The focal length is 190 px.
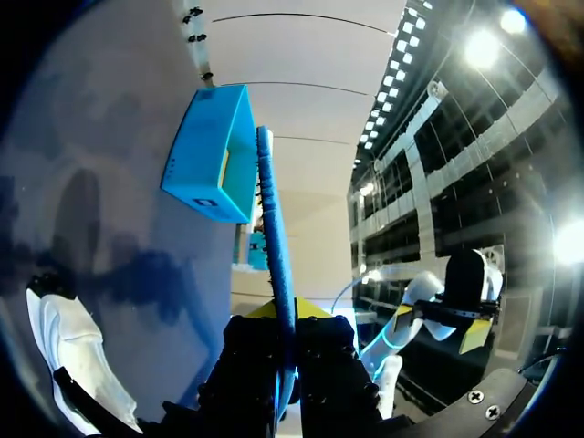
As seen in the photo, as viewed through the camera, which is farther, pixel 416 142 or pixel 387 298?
pixel 387 298

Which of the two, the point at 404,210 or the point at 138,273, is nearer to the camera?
the point at 138,273

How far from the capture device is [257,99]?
5.935 feet

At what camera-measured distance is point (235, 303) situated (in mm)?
2135

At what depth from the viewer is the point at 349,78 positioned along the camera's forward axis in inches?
57.40

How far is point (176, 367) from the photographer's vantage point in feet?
1.128

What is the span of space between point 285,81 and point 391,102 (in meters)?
4.582

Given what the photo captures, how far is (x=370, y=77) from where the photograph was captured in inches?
54.67

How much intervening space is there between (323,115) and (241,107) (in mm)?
1833

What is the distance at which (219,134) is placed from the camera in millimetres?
357

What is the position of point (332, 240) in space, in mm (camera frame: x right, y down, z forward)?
(557, 224, 2514)

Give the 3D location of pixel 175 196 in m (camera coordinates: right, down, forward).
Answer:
(-0.275, -0.064, 0.400)

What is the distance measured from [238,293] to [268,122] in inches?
83.31

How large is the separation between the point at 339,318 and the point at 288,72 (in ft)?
6.777

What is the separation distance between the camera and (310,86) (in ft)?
5.298

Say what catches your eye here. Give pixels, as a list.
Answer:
- shoe [73, 357]
- insole [274, 247]

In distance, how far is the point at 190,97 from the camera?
368 mm

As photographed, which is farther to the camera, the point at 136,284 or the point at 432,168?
the point at 432,168
